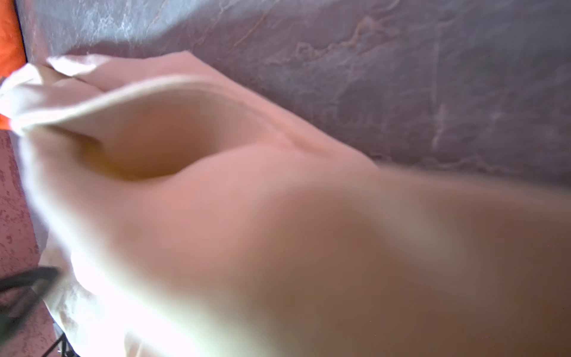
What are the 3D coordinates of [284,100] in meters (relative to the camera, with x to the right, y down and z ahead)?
(0.001, -0.030, 0.088)

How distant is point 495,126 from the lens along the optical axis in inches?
2.21

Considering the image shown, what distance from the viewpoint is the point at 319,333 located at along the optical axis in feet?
0.190

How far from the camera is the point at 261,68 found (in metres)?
0.091

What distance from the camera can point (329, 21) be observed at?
74 millimetres

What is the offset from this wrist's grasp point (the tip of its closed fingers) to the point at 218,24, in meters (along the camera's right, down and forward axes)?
(-0.031, -0.120, 0.006)

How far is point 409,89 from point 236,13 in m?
0.082

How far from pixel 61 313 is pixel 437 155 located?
396mm

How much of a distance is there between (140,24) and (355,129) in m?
0.158

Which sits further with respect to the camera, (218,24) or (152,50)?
(152,50)

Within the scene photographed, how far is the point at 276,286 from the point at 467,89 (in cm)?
8.0

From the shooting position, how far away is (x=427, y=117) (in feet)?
0.210

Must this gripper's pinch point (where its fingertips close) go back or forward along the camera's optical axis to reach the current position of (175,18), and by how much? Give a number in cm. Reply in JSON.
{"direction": "forward", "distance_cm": 2.1}

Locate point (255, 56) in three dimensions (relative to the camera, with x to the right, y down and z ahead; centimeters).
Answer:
(-1.2, -5.0, 9.2)

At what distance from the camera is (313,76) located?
8.0 centimetres

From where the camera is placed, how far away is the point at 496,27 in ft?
0.175

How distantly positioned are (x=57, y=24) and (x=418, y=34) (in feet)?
1.111

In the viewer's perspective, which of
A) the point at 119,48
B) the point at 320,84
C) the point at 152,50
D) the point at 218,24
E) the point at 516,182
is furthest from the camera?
the point at 119,48

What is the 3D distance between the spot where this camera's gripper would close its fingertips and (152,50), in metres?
0.155

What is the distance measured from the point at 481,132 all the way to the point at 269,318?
0.081m

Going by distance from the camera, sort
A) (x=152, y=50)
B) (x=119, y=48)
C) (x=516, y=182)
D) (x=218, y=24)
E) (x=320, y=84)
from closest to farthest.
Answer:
(x=516, y=182) < (x=320, y=84) < (x=218, y=24) < (x=152, y=50) < (x=119, y=48)

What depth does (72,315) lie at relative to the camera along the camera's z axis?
22.8cm

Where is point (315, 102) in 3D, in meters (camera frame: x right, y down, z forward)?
(0.013, -0.027, 0.081)

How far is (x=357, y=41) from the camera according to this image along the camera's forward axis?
2.78 inches

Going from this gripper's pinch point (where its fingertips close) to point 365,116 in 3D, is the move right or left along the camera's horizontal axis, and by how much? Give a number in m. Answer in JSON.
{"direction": "right", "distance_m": 0.031}

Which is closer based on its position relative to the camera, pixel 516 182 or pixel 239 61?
pixel 516 182
